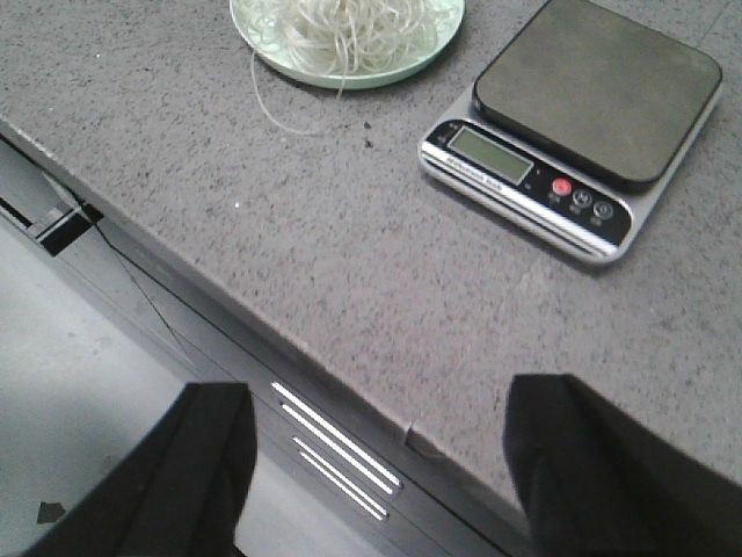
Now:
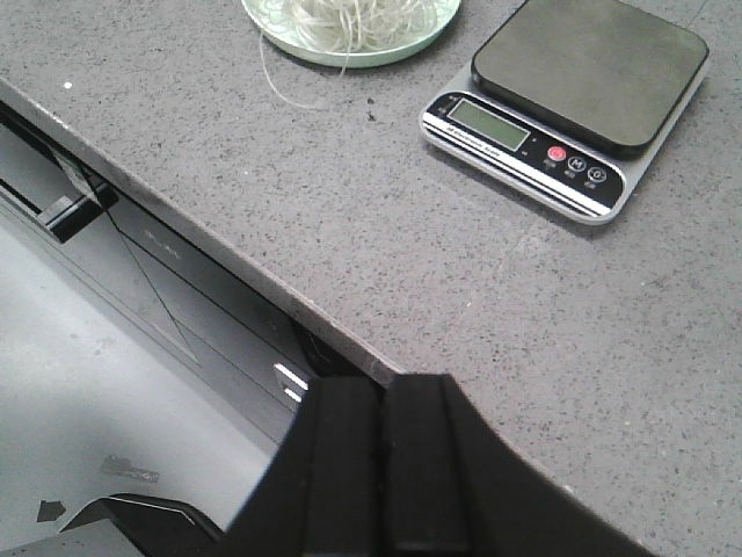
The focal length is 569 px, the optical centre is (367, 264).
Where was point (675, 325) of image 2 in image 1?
[683, 370]
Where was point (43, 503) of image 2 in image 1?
[43, 504]
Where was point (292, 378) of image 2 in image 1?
[289, 398]
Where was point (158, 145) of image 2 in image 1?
[145, 175]
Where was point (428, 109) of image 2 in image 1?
[427, 138]
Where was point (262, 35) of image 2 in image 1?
[254, 54]
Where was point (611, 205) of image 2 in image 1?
[618, 243]
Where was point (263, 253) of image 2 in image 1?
[255, 292]
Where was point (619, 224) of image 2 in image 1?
[626, 260]
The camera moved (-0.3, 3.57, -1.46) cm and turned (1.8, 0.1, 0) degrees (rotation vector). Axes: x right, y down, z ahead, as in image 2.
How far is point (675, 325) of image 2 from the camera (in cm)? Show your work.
In image 1: (683, 370)
Lens distortion: small
Corrected for the turn = (683, 370) rotated by (-1.8, -0.1, 0) degrees = (684, 388)
Shift in y = 388 - 325 = 63 px
Pixels from centre = 388 - 264 = 124 px
Depth = (focal length × move down - pixels from centre × move ahead) / shift = (569 × 3.57 - 124 × (-1.46)) / 63 = (2031.33 - (-181.04)) / 63 = 2212.37 / 63 = 35.1 cm
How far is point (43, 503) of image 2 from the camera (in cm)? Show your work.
In image 1: (43, 504)
Lens distortion: small
Corrected for the turn = (43, 504) rotated by (-1.8, -0.1, 0) degrees = (37, 526)
Shift in y = 526 - 503 = 23 px
Pixels from centre = 526 - 264 = 262 px
Depth = (focal length × move down - pixels from centre × move ahead) / shift = (569 × 3.57 - 262 × (-1.46)) / 23 = (2031.33 - (-382.52)) / 23 = 2413.85 / 23 = 105.0 cm
